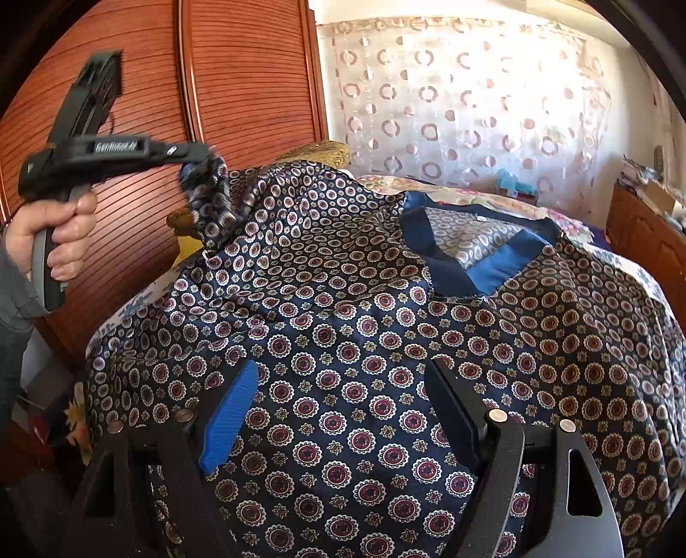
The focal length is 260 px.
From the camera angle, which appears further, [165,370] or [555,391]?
[165,370]

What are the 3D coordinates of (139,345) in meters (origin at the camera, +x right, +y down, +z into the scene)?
(-0.186, 0.049, 0.193)

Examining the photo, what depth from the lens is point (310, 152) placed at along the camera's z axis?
0.431 meters

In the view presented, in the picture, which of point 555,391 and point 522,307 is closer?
point 555,391

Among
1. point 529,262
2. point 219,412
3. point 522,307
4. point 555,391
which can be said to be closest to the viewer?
point 219,412

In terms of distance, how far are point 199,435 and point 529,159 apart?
7.112 feet

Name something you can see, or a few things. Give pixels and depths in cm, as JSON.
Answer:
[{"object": "dark blue patterned shirt", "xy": [386, 326], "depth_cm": 17.8}, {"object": "wooden wardrobe doors", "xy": [240, 86], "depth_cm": 71.5}, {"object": "plain blue V-neck collar", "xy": [485, 253], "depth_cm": 25.6}]

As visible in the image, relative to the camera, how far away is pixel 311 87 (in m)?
1.022

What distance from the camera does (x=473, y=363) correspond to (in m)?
0.148

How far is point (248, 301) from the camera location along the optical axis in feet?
0.739

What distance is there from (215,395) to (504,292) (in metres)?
0.229

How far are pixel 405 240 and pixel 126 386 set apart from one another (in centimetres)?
30.4

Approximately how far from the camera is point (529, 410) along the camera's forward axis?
4.52 inches

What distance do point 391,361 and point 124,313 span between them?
0.310 metres

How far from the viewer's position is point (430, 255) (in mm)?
258

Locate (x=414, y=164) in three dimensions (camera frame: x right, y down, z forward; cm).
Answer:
(58.2, -100.8, 187.2)

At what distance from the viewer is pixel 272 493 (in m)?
0.100

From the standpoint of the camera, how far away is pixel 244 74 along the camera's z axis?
70.0cm
